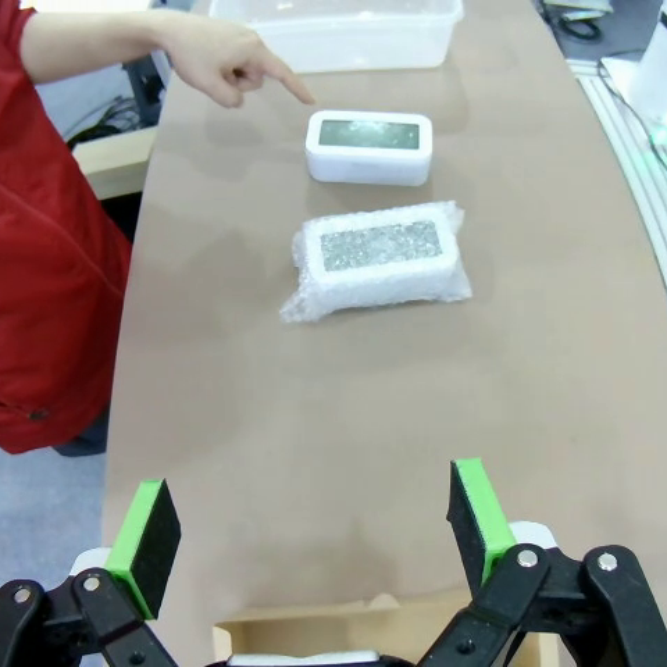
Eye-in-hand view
Prompt: depth of the bare white clock at x=370, y=146
A: 0.510 m
B: 0.190 m
C: 0.836 m
D: 0.311 m
Response: A

Prompt: depth of the bubble-wrapped clock at x=384, y=256
A: 0.066 m
B: 0.125 m
C: 0.448 m
D: 0.236 m
Response: C

Prompt: Find the true width of the bubble-wrapped clock at x=384, y=256.
A: 0.127 m
B: 0.090 m
Response: B

Prompt: How long is the bubble-wrapped clock at x=384, y=256 please?
A: 0.148 m
B: 0.216 m
C: 0.102 m
D: 0.070 m
Response: A

Prompt: I want to know how far the bubble-wrapped clock at x=384, y=256 is from the bare white clock at x=370, y=146.
A: 0.146 m
B: 0.305 m
C: 0.033 m
D: 0.069 m
Response: A

